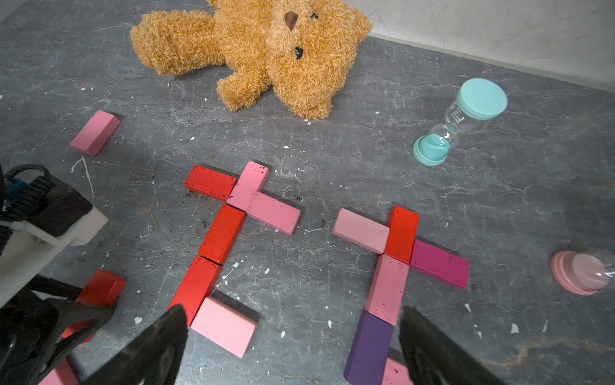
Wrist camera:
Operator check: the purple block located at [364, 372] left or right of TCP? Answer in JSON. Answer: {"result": "right"}
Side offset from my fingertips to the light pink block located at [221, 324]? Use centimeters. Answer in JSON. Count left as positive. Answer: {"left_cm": 7.7}
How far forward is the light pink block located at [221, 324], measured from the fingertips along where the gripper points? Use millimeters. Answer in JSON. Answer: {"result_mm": 76}
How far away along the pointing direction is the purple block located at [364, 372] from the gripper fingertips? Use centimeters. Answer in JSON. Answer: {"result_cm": 4.8}
